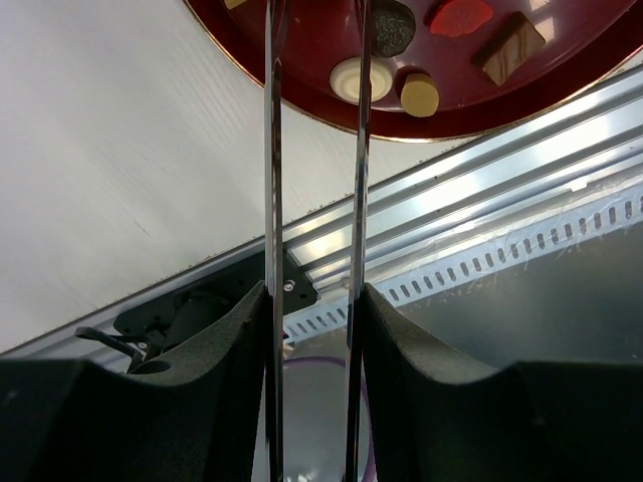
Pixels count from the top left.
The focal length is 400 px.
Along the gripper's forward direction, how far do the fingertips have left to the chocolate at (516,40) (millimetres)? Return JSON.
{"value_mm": 147}

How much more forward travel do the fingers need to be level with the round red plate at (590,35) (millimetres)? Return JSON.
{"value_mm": 159}

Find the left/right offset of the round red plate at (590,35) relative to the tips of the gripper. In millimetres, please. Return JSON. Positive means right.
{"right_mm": 163}

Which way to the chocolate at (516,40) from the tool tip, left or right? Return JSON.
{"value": "right"}

